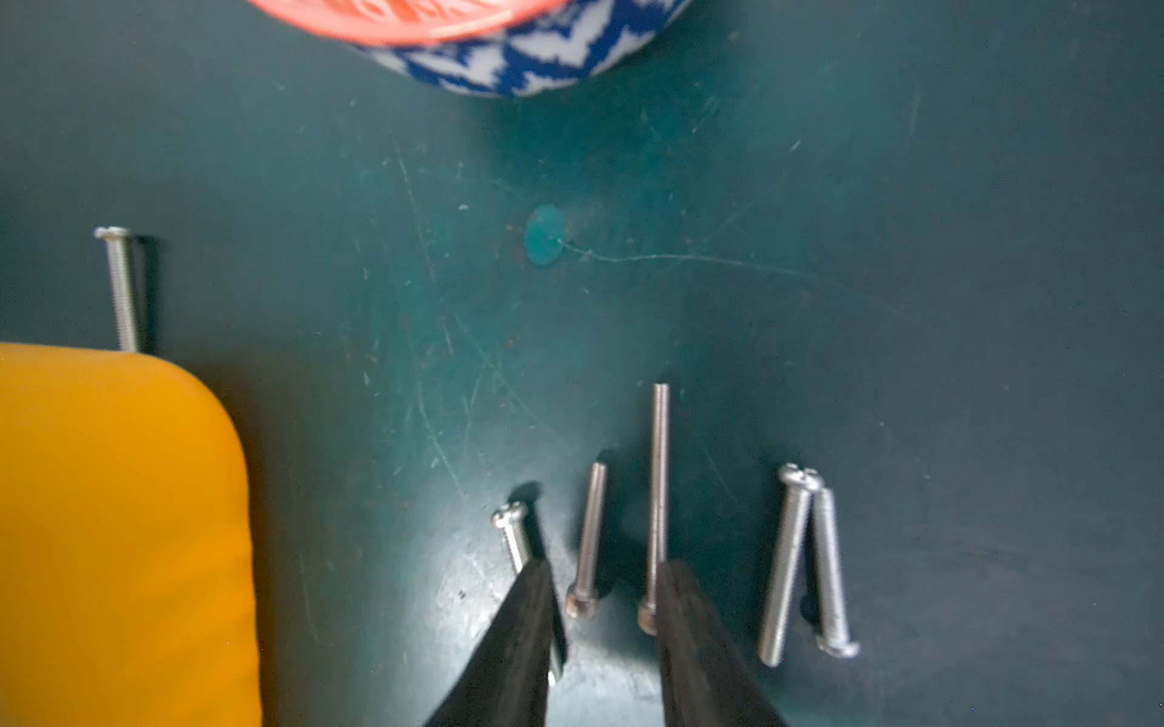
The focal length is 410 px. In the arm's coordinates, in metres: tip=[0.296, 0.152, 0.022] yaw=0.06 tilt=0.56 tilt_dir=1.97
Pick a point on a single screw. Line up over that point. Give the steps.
Single screw: at (122, 289)
Going straight down, the gripper lands at: (600, 571)
Gap right in the picture ≈ -0.162 m
Gap up in the picture ≈ 0.072 m
Picture right, in the arm's axes = (cos(yaw), sin(yaw)) = (cos(0.06), sin(0.06)) = (0.998, 0.060)
Picture up, in the arm's axes = (-sin(yaw), cos(yaw)) = (-0.060, 0.998)
Move = gap right * picture right + gap up * picture up = -0.162 * (0.998, 0.060) + 0.072 * (-0.060, 0.998) = (-0.166, 0.062) m
New position = tip + move = (0.296, 0.152) + (-0.166, 0.062) = (0.130, 0.214) m
Length of the move = sqrt((-0.166)^2 + 0.062^2) = 0.177 m
Lined up already (within 0.02 m)? 0.177 >= 0.02, so no
